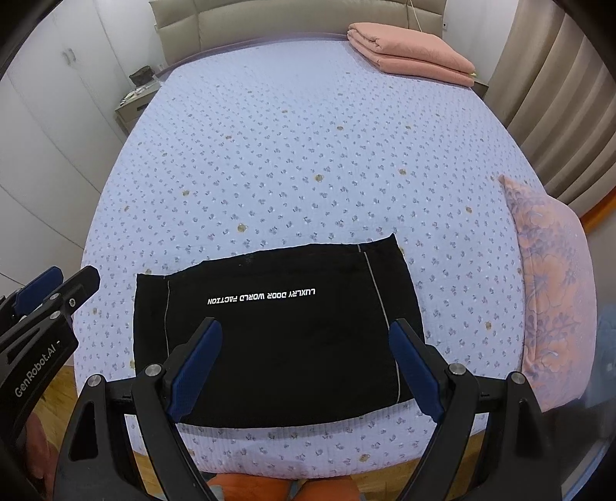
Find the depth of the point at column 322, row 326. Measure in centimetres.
approximately 37.3 centimetres
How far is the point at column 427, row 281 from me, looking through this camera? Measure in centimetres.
approximately 42.4 centimetres
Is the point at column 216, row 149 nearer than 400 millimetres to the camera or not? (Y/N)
N
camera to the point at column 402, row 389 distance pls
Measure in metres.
approximately 0.333 metres
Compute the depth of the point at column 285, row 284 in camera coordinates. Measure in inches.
approximately 16.0 inches
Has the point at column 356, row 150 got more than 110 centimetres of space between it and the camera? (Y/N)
N
